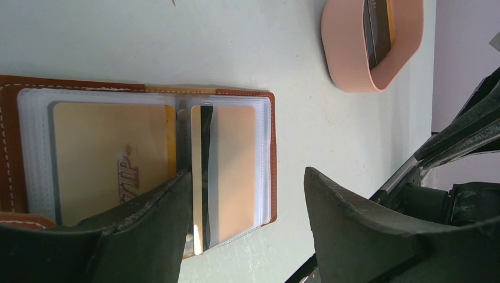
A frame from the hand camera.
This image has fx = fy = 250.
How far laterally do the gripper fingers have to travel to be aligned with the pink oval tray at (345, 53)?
Right by 8.6 centimeters.
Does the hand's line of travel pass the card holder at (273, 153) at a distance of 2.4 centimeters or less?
No.
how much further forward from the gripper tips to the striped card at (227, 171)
0.7 centimeters.
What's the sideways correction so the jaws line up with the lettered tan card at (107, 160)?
Left by 6.1 centimeters.
